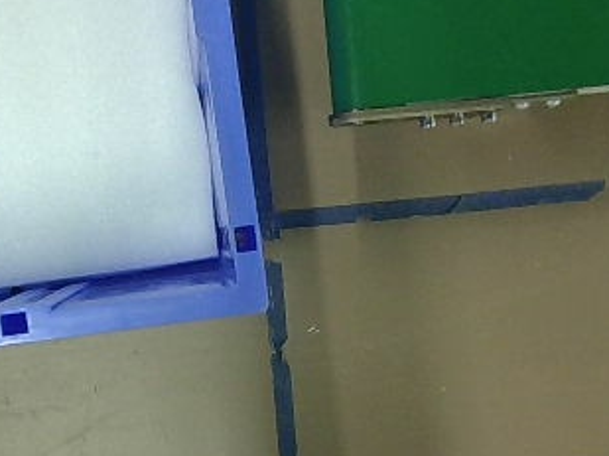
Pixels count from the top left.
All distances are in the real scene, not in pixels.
Q1. Estimate the distance that separates point (383,342) and point (458,401). Round it. Don't use digits.
A1. Five centimetres.

Q2. camera to point (458,401) distance pls
Round it. Don't use digits.
A2. Fifty-one centimetres.

Q3. How much distance separates the camera from point (584,372)? Round it. Don't use digits.
A3. Fifty-one centimetres.

Q4. How far from the camera would you say point (383,342) is? Round it. Don't use digits.
A4. Fifty centimetres.

Q5. Based on this photo, what's the distance between point (357,413) and point (359,243)? Round it. Don't use digits.
A5. Nine centimetres.

Q6. What's the z-distance of point (2,267) from the camera? Round it. Don't use digits.
A6. Forty-five centimetres.

Q7. What is the Euclidean distance between point (2,267) and point (473,387)? Round it. Don't use digits.
A7. Twenty-six centimetres.

